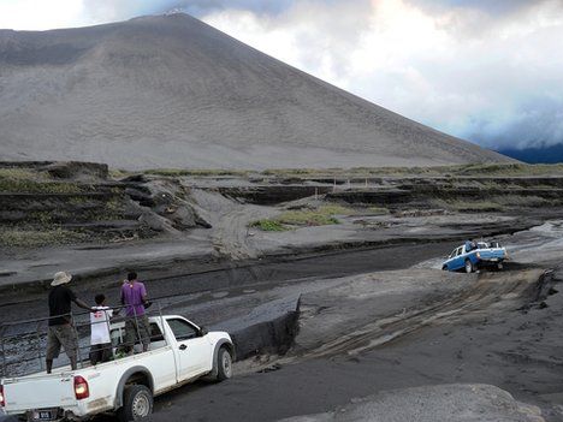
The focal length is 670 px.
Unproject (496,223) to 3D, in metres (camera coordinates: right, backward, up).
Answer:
(15.43, -47.13, -0.87)

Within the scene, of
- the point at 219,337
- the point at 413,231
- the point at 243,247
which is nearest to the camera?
the point at 219,337

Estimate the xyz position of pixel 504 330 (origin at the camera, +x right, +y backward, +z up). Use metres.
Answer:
(4.70, -13.80, -2.51)

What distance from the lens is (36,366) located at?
16.8 meters

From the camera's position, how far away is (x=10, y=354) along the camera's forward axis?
58.3 ft

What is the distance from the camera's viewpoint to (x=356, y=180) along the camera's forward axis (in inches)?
2822

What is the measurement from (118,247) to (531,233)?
2616 cm

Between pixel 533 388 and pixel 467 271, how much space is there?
17.4m

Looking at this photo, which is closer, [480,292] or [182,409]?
[182,409]

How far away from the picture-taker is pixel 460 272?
26.6 metres

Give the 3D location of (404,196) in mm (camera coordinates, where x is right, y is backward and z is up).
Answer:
(10776, -57733, 1261)

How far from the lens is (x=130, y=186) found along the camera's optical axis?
44837 mm

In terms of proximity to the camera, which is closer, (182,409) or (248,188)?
(182,409)

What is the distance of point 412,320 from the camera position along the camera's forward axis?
17081mm

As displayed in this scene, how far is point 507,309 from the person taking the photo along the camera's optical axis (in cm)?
1732

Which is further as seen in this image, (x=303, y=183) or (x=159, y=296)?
(x=303, y=183)

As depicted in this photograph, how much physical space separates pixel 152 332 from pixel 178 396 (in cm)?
120

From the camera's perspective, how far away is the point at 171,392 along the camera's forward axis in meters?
12.0

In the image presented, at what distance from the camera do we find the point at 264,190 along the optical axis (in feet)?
195

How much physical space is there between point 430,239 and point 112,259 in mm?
20253

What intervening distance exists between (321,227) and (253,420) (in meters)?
34.6

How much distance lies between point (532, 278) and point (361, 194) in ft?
116

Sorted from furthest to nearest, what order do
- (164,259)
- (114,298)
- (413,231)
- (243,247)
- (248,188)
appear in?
(248,188)
(413,231)
(243,247)
(164,259)
(114,298)
